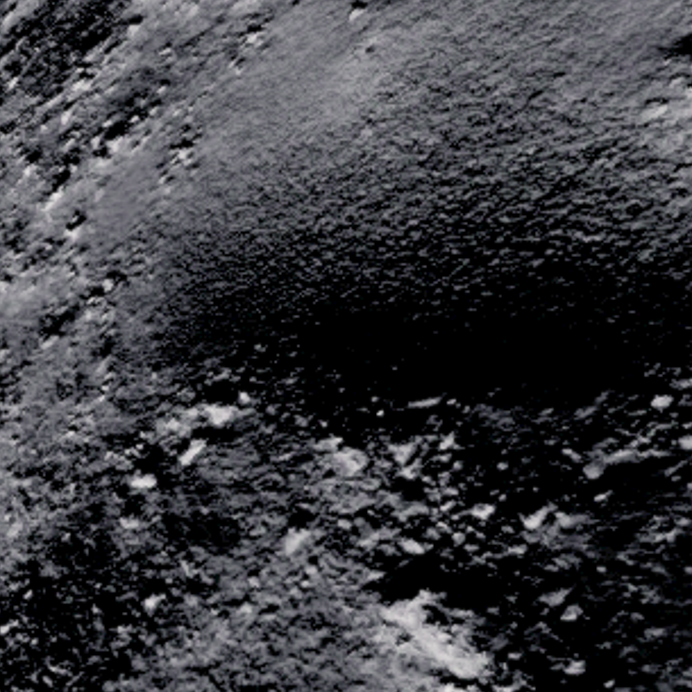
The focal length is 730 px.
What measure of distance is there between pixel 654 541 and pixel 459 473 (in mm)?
276

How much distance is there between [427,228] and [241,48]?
1030mm

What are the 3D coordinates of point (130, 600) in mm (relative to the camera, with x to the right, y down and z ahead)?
(-379, 449, 1318)

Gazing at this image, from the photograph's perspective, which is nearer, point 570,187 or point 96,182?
point 570,187

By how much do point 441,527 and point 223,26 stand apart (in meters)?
1.68

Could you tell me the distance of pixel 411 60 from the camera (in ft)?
4.81

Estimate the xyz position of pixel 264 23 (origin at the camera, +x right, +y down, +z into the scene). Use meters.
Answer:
(-0.21, -0.87, 1.94)

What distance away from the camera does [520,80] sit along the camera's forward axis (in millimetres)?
1246

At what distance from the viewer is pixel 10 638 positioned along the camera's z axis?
149 centimetres

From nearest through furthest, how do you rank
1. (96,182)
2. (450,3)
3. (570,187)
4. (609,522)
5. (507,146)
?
(609,522) < (570,187) < (507,146) < (450,3) < (96,182)

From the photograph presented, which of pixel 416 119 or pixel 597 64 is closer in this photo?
pixel 597 64

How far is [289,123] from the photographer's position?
1.65 meters

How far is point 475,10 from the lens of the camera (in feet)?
4.61

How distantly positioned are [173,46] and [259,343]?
131cm

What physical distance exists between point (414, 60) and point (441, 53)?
68mm

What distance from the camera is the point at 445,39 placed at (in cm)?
142

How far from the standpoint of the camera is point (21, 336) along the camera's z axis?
205 centimetres

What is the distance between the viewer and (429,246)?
1.22 metres

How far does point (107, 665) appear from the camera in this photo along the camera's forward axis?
1.28 metres

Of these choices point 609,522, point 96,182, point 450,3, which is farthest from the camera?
point 96,182

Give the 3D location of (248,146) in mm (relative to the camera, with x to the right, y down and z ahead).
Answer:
(-227, -477, 1723)

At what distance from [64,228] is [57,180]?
0.93 ft

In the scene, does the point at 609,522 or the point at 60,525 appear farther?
the point at 60,525
